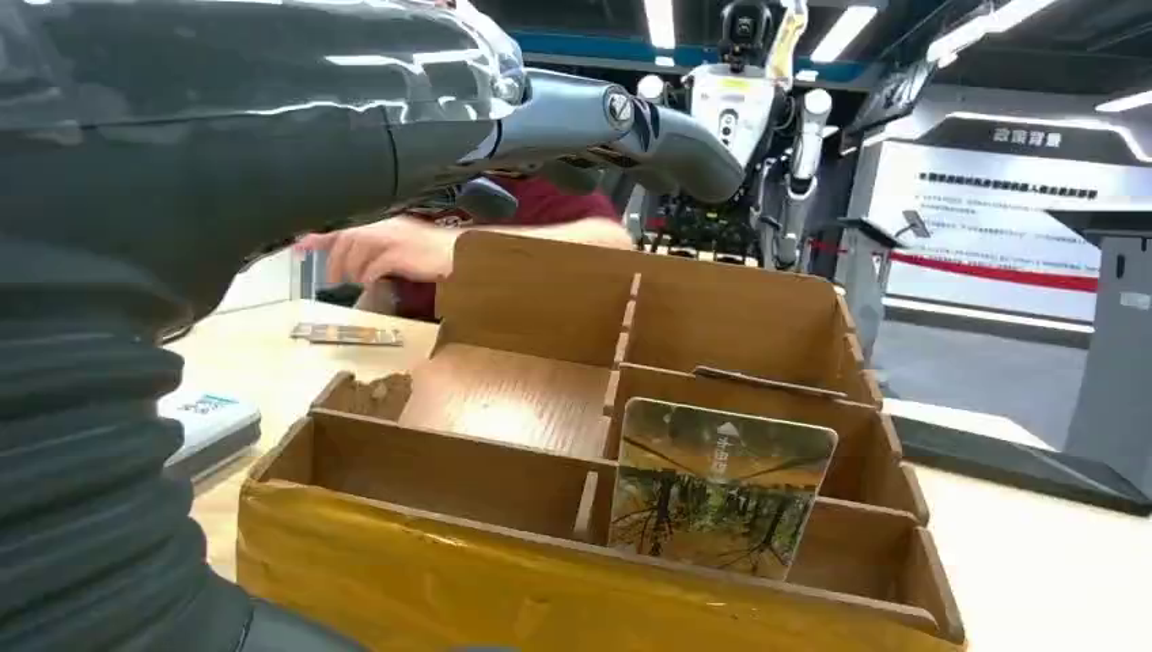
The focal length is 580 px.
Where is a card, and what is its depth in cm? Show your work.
Location: (722, 469)
Endpoints: (619, 473), (811, 505)
Size in pixels = √((811 - 619)² + (505 - 473)²) = 195 px
True size ≈ 4.2 cm
Depth = focal length × true size / size in pixels = 580 × 4.2 / 195 = 12.5 cm
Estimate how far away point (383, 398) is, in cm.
20.8
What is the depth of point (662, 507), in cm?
13.3
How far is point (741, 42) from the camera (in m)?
1.916
